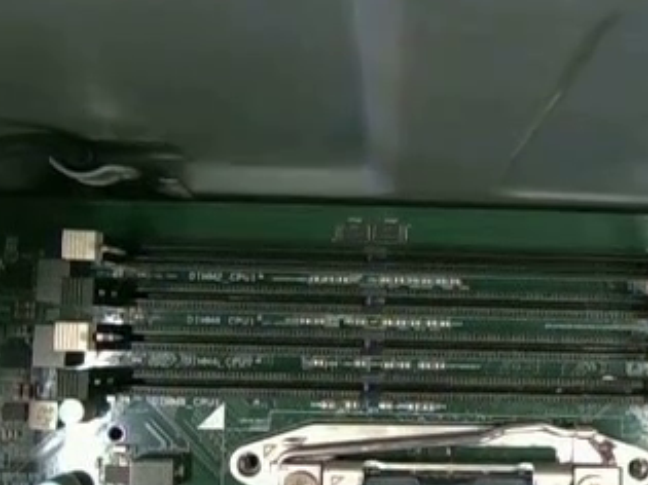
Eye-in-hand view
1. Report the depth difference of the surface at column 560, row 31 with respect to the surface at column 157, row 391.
-4.2 inches
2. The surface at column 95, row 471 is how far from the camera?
7.8 inches
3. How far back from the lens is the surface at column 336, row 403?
7.7 inches
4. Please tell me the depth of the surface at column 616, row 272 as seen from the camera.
7.5 inches
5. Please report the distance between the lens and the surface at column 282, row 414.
7.7 inches
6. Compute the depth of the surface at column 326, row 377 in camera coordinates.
7.6 inches
